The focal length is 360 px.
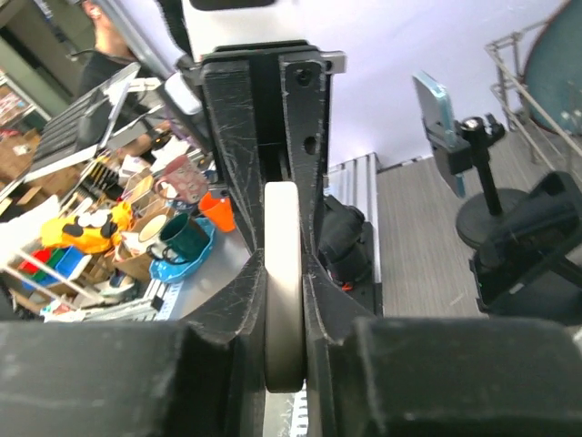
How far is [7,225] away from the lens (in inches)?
102.74

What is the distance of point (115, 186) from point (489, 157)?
3.677 m

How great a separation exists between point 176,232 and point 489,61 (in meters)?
0.713

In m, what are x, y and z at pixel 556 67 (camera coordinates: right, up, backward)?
(0.328, 0.186, -0.437)

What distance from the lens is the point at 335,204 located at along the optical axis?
1.611 feet

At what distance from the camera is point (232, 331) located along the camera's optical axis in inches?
2.71

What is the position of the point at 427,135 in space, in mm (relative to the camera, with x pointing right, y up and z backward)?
(165, 101, -432)

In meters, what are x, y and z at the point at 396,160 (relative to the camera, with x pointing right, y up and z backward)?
(0.225, 0.124, -0.772)

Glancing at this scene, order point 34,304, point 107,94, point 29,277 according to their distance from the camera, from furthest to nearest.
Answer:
point 34,304
point 29,277
point 107,94

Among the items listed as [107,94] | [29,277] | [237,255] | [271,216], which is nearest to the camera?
[271,216]

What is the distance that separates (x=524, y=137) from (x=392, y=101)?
0.757ft

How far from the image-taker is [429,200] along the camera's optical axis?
0.601 metres

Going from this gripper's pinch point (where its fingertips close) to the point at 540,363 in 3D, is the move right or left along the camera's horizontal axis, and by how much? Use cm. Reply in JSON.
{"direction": "right", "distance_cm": 2.5}

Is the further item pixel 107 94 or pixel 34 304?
pixel 34 304

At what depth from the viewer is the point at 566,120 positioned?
473 mm

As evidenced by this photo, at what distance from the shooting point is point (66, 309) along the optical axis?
2.645 metres

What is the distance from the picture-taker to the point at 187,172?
96.5cm

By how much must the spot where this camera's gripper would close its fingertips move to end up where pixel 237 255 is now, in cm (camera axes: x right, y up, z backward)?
(-11.6, -6.3, -62.6)

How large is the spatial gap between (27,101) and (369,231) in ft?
13.651

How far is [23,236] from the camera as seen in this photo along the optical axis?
2.592 m

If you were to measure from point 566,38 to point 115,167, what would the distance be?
152.52 inches

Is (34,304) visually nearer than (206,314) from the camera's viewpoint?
No

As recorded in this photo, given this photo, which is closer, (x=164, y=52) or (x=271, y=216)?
(x=271, y=216)

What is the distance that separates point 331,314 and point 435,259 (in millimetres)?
483

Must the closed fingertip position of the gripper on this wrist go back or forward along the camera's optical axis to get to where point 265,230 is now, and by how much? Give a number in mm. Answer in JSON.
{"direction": "back", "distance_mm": 29}

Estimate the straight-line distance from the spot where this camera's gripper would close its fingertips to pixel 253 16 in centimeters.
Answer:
11.4

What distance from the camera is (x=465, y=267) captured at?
486mm
